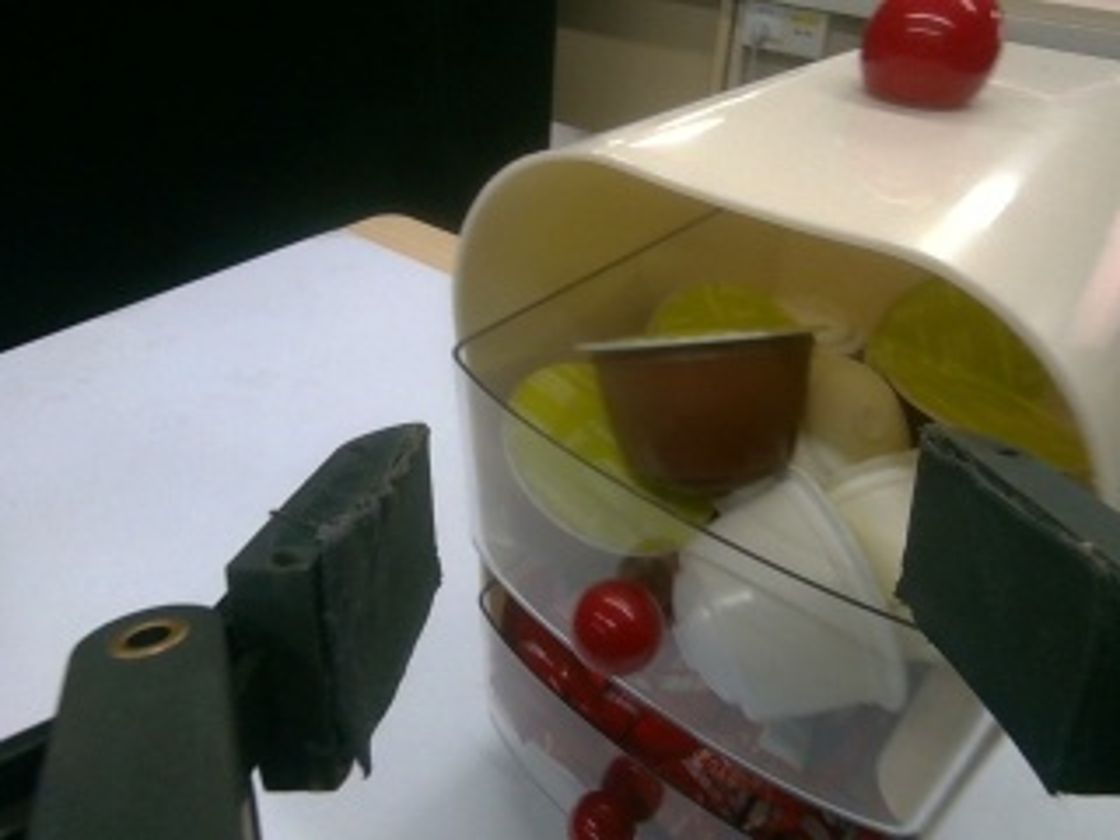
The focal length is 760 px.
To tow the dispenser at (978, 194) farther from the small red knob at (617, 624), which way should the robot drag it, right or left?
Right
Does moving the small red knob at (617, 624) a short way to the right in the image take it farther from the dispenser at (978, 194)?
No
